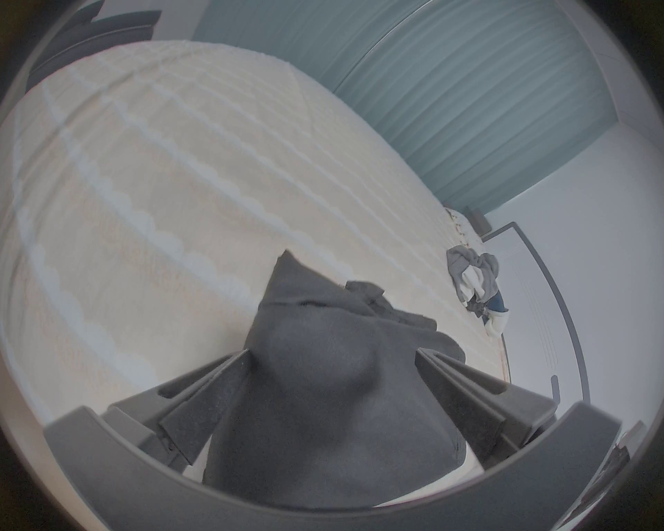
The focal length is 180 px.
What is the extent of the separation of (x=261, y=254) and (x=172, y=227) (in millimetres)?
72

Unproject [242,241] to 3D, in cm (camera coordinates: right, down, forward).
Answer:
(-7.2, -2.0, 13.6)

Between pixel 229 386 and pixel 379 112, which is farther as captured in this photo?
pixel 379 112

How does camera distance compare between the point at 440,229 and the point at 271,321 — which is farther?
the point at 440,229

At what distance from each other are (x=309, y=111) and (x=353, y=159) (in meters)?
0.190

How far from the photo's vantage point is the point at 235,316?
110 mm

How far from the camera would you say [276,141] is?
22.6cm

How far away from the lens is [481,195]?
128.8 centimetres

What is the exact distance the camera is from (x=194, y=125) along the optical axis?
14.5cm

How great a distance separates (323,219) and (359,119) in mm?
956

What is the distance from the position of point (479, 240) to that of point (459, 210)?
51.4 cm

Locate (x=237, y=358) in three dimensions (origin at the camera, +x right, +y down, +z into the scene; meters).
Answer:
(-0.047, 0.047, 0.078)

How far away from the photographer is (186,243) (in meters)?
0.107

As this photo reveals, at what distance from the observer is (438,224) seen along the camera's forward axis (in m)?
0.704

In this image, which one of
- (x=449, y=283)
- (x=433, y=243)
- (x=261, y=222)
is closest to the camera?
(x=261, y=222)

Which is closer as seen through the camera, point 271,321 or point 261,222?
point 271,321

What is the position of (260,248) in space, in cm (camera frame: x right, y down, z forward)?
(-5.9, -1.5, 14.4)

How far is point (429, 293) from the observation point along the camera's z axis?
31.7cm

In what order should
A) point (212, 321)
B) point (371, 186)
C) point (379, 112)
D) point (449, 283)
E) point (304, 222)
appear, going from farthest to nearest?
point (379, 112) > point (449, 283) > point (371, 186) > point (304, 222) > point (212, 321)

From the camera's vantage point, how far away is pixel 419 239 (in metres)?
0.416

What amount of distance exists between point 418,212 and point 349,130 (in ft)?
1.189

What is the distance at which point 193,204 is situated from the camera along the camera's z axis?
0.392 ft

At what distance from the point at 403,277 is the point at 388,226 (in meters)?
0.107
